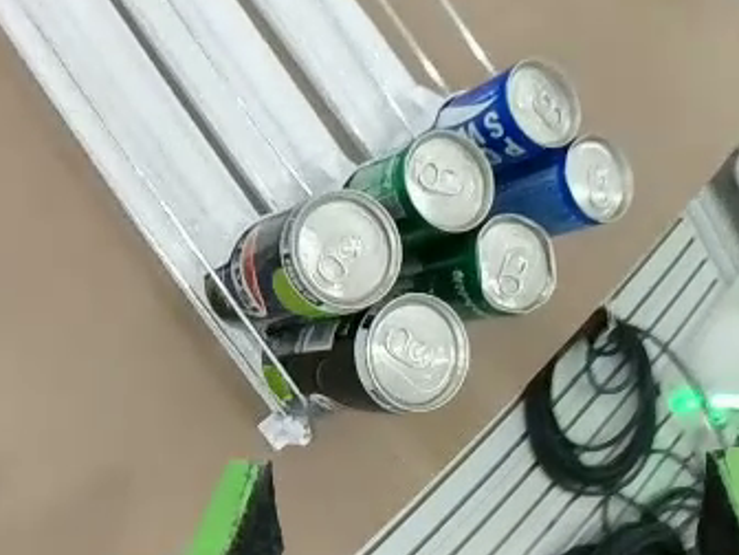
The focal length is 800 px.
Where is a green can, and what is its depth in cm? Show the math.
Pixel: (493, 271)
Opposite edges: (473, 231), (479, 317)
Apparent span = sqrt((479 - 473)^2 + (317 - 231)^2) = 86 px
Real span ≈ 4.2 cm
Distance = focal length * real span / apparent span = 800 * 4.2 / 86 = 39.1 cm
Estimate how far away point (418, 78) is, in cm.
56.2
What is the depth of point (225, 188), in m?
0.471
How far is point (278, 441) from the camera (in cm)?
46.0
